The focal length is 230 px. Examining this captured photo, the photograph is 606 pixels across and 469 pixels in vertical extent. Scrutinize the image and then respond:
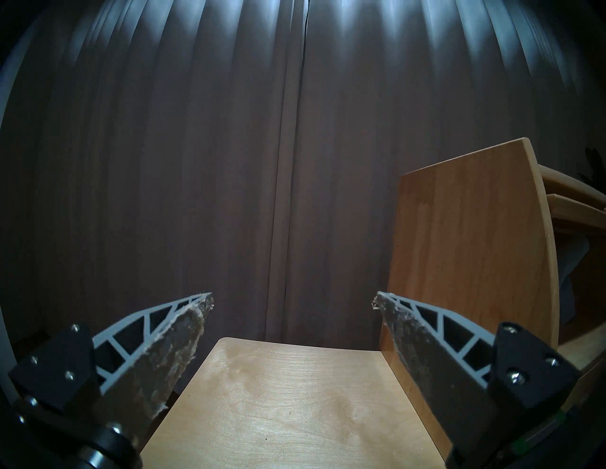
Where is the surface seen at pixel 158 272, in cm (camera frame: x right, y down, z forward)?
(-68.9, 19.0, 106.3)

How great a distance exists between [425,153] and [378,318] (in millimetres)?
804

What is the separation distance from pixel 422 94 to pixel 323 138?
0.541 meters

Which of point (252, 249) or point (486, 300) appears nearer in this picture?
point (486, 300)

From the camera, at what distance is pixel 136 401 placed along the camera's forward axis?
5.4 centimetres

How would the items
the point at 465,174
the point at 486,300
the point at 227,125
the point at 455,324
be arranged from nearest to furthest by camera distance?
the point at 455,324 < the point at 486,300 < the point at 465,174 < the point at 227,125

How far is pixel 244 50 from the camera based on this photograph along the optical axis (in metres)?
0.974

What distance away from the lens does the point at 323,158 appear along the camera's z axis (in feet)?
3.382

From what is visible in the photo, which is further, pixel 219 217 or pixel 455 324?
pixel 219 217

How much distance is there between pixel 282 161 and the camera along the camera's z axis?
1.014 metres

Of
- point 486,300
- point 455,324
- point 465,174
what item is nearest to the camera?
point 455,324

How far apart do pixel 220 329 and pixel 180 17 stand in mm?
1683

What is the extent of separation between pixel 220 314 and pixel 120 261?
1.990 ft

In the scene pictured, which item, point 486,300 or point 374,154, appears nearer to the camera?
point 486,300

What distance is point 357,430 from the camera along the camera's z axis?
284mm

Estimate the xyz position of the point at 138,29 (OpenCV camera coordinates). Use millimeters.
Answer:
(-937, -1180, 1002)

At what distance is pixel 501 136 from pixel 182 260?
166.3 cm

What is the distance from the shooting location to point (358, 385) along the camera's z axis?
0.378m

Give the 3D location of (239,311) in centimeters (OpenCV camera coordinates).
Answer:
(-28.3, 37.0, 105.9)

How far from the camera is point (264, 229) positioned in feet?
3.407

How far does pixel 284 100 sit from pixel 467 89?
0.912 metres

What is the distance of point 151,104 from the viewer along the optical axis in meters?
1.033

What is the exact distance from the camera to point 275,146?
1011 millimetres
